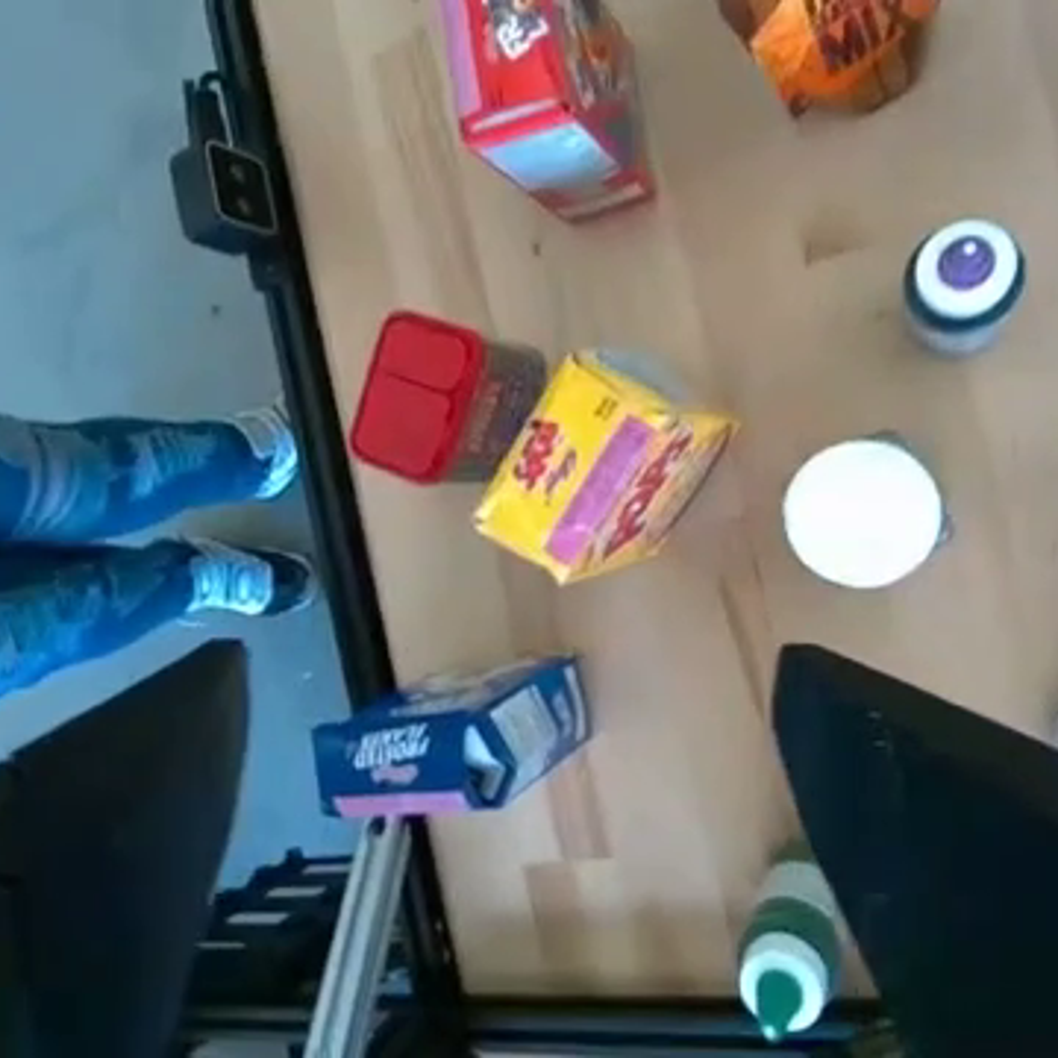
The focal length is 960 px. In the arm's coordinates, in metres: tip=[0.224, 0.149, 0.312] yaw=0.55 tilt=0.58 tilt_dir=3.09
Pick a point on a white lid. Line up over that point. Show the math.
White lid: at (862, 509)
Where the gripper would land: (796, 553)
Error right in the picture ≈ 0.019 m
Error up in the picture ≈ 0.014 m
Picture right, in the arm's axes = (cos(yaw), sin(yaw)) = (cos(0.55), sin(0.55)) = (0.853, 0.523)
Picture up, in the arm's axes = (-sin(yaw), cos(yaw)) = (-0.523, 0.853)
Move = error right × picture right + error up × picture up = 0.019 × (0.853, 0.523) + 0.014 × (-0.523, 0.853) = (0.009, 0.022) m
Target = tip + move = (0.224, 0.149) + (0.009, 0.022) = (0.233, 0.171) m
Distance to move = √(0.009² + 0.022²) = 0.024 m
Lined up to begin with (within 0.02 m)? 0.024 ≥ 0.02, so no
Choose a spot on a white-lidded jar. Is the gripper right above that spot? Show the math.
White-lidded jar: at (968, 268)
Where the gripper would land: (796, 553)
Error right in the picture ≈ 0.046 m
Error up in the picture ≈ 0.087 m
Picture right, in the arm's axes = (cos(yaw), sin(yaw)) = (cos(0.55), sin(0.55)) = (0.853, 0.523)
Picture up, in the arm's axes = (-sin(yaw), cos(yaw)) = (-0.523, 0.853)
Move = error right × picture right + error up × picture up = 0.046 × (0.853, 0.523) + 0.087 × (-0.523, 0.853) = (-0.006, 0.098) m
Target = tip + move = (0.224, 0.149) + (-0.006, 0.098) = (0.218, 0.247) m
Distance to move = √((-0.006)² + 0.098²) = 0.098 m
Lined up (within 0.02 m)? 0.098 ≥ 0.02, so no
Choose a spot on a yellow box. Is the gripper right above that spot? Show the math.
Yellow box: at (601, 471)
Where the gripper would land: (796, 553)
Error right in the picture ≈ -0.058 m
Error up in the picture ≈ 0.026 m
Picture right, in the arm's axes = (cos(yaw), sin(yaw)) = (cos(0.55), sin(0.55)) = (0.853, 0.523)
Picture up, in the arm's axes = (-sin(yaw), cos(yaw)) = (-0.523, 0.853)
Move = error right × picture right + error up × picture up = -0.058 × (0.853, 0.523) + 0.026 × (-0.523, 0.853) = (-0.063, -0.008) m
Target = tip + move = (0.224, 0.149) + (-0.063, -0.008) = (0.161, 0.141) m
Distance to move = √((-0.063)² + (-0.008)²) = 0.064 m
Lined up (within 0.02 m)? 0.064 ≥ 0.02, so no
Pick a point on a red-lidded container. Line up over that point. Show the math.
Red-lidded container: at (456, 383)
Where the gripper would land: (796, 553)
Error right in the picture ≈ -0.132 m
Error up in the picture ≈ 0.061 m
Picture right, in the arm's axes = (cos(yaw), sin(yaw)) = (cos(0.55), sin(0.55)) = (0.853, 0.523)
Picture up, in the arm's axes = (-sin(yaw), cos(yaw)) = (-0.523, 0.853)
Move = error right × picture right + error up × picture up = -0.132 × (0.853, 0.523) + 0.061 × (-0.523, 0.853) = (-0.144, -0.017) m
Target = tip + move = (0.224, 0.149) + (-0.144, -0.017) = (0.080, 0.132) m
Distance to move = √((-0.144)² + (-0.017)²) = 0.145 m
Lined up to begin with (within 0.02 m)? 0.145 ≥ 0.02, so no
